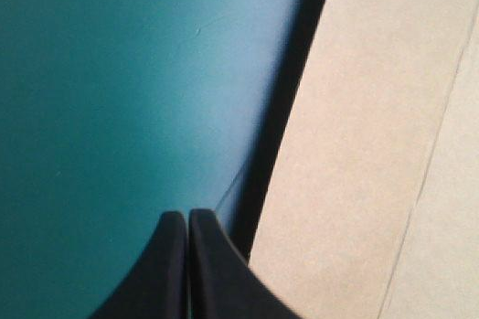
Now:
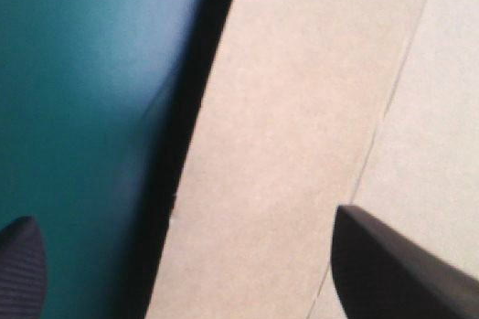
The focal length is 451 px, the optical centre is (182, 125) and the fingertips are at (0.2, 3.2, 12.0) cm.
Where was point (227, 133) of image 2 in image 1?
[287, 210]
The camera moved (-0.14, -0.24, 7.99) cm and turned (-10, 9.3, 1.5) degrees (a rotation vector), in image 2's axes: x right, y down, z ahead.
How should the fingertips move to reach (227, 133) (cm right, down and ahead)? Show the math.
Same point in image 1: (287, 210)
Lens distortion: small
Without the rotation = (287, 210) rotated by (10, -9.3, -1.5) degrees = (212, 127)
Shift in x = 212 − 227 = -15 px
Pixels from centre = 212 − 182 = 30 px
Depth = (focal length × move right − pixels from centre × move ahead) ÷ shift = (451 × (-0.14) − 30 × 7.99) ÷ (-15) = (-63.14 − 239.7) ÷ (-15) = -302.84 ÷ (-15) = 20.2 cm
Right of the camera = (x − centre x) × depth ÷ focal length = (227 − 182) × 20.2 ÷ 451 = 2.0 cm
Down from the camera = (y − centre y) × depth ÷ focal length = (133 − 125) × 20.2 ÷ 451 = 0.4 cm
From the fingertips = (right, down, depth) − fingertips = (2.0, 0.4, 20.2) − (0.2, 3.2, 12.0) = (1.8, -2.8, 8.2) cm
Between the fingers? no
